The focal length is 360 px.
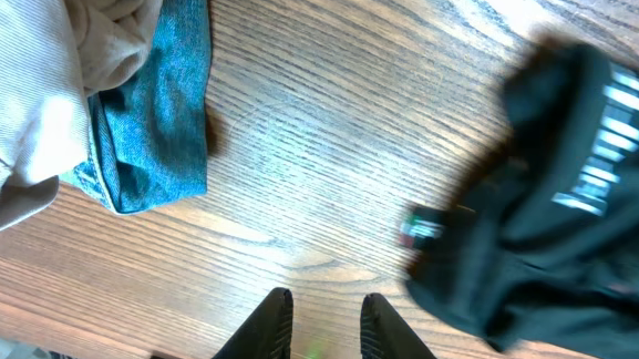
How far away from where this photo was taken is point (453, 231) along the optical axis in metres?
0.190

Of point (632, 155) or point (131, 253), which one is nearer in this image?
point (632, 155)

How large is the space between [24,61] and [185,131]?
0.087 metres

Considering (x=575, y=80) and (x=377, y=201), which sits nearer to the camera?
(x=575, y=80)

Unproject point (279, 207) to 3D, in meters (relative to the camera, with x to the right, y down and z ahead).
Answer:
(-0.022, 0.016, 0.200)

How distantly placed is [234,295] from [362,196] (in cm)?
13.0

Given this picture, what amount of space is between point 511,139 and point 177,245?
0.655 feet

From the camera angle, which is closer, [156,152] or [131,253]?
[156,152]

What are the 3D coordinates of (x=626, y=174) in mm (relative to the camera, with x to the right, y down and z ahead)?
(134, -2, 151)

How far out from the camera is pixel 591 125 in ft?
0.453

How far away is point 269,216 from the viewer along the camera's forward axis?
0.671 feet

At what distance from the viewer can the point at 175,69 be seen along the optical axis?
0.142 meters

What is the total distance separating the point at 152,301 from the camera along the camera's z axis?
0.277 meters

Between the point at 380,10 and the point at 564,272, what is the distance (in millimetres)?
167

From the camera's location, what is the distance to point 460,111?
0.152 m

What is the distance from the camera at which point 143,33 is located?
0.110 m

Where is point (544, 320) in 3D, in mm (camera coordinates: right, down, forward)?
(133, 83, 207)

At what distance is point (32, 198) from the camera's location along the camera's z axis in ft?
0.369

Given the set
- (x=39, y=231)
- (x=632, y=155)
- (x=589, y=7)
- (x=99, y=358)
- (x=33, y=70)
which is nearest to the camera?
(x=33, y=70)

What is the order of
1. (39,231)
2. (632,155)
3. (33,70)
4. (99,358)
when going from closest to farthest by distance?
(33,70), (632,155), (39,231), (99,358)

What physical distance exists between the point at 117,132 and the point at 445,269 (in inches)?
7.02

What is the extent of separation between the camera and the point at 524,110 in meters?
0.147

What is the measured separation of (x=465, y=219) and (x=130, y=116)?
0.162m
